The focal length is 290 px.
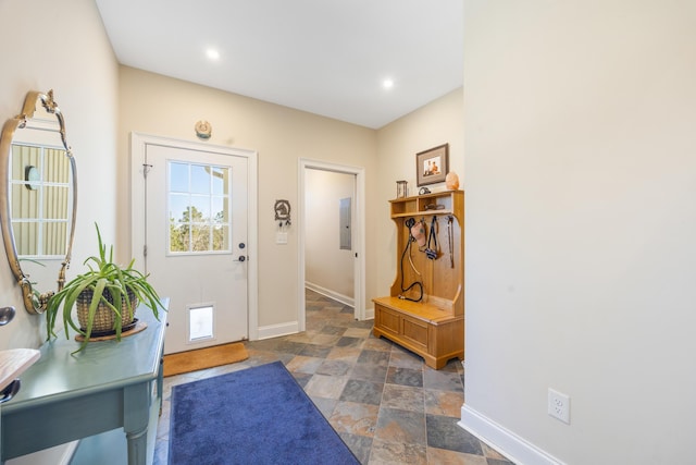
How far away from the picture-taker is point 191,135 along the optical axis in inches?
110

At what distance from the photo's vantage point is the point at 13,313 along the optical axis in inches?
28.6

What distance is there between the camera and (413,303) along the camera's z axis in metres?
3.08

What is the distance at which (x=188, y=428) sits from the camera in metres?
1.72

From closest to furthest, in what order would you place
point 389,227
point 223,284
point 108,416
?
point 108,416 < point 223,284 < point 389,227

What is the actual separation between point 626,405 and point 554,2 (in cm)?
175

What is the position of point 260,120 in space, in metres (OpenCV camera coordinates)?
(-0.96, -1.23, 3.14)

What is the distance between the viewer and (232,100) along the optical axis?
2.98 meters

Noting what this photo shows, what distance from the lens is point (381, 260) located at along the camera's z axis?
3.89 metres

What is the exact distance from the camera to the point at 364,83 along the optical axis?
2805 mm

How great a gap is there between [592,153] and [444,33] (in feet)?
4.88

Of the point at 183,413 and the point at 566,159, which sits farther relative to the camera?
the point at 183,413

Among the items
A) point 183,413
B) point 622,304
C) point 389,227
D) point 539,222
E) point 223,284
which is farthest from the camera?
point 389,227

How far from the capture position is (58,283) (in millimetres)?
1291

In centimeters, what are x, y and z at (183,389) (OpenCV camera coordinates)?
(-123, 117, 214)

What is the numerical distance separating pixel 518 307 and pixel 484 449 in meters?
0.80

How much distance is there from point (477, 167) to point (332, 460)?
1.79 meters

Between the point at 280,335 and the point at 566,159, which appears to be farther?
the point at 280,335

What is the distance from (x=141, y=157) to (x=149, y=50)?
875 mm

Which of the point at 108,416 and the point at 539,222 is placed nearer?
the point at 108,416

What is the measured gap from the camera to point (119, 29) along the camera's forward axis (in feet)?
6.83

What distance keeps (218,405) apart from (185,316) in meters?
1.12

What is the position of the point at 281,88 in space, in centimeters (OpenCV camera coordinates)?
(-68, -145, 290)
